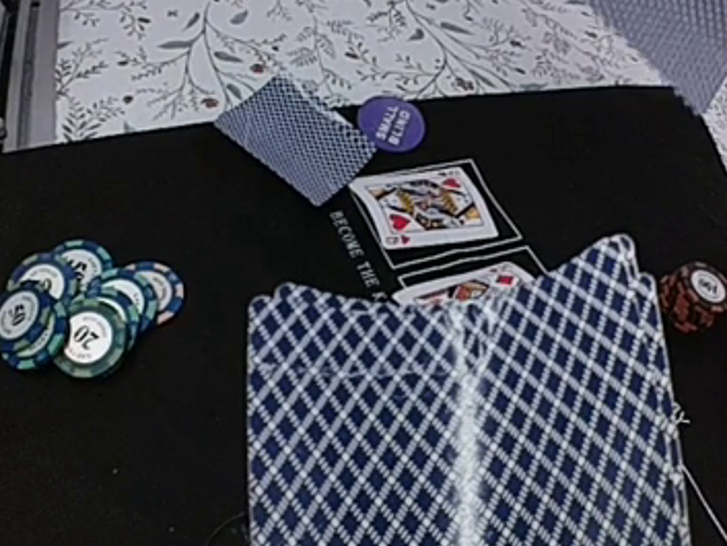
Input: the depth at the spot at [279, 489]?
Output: 8.3cm.
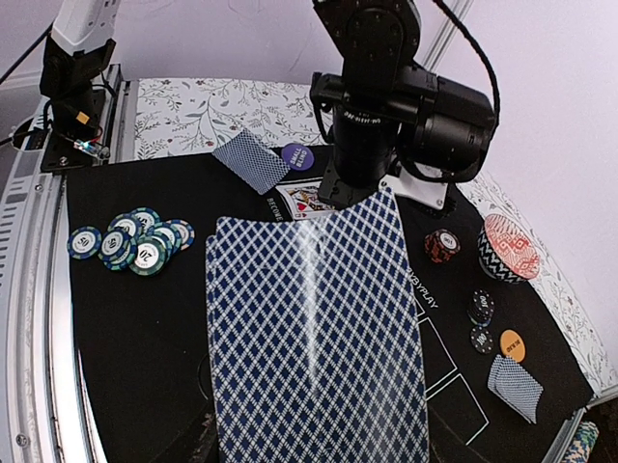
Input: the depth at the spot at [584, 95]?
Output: 43.2cm.
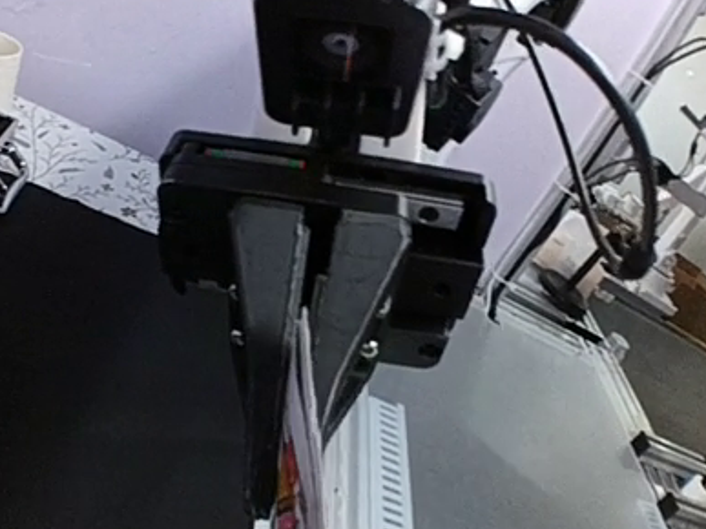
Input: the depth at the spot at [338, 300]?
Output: 15.3cm.
